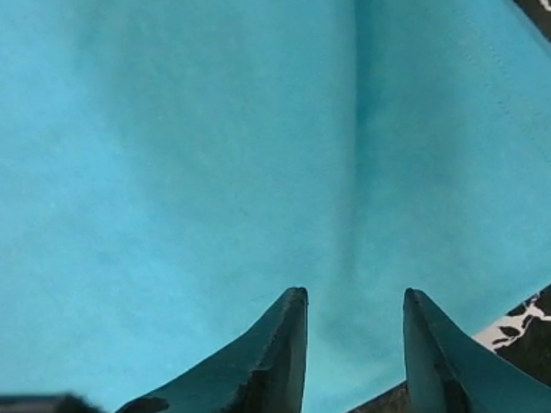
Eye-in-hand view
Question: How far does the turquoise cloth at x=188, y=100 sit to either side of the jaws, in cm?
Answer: left 5.2 cm

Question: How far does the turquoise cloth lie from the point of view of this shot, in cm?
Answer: ~17.5 cm

